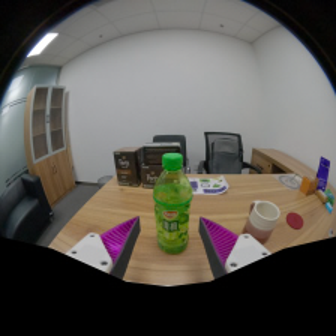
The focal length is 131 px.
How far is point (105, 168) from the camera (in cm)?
191.3
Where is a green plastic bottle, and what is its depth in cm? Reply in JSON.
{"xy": [171, 203], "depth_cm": 18.6}
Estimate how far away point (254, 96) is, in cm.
126.3
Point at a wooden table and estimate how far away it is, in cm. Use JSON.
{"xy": [105, 210], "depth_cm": 40.0}
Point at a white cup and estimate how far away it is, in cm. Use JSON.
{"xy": [264, 221], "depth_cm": 18.8}
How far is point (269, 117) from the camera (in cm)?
131.0
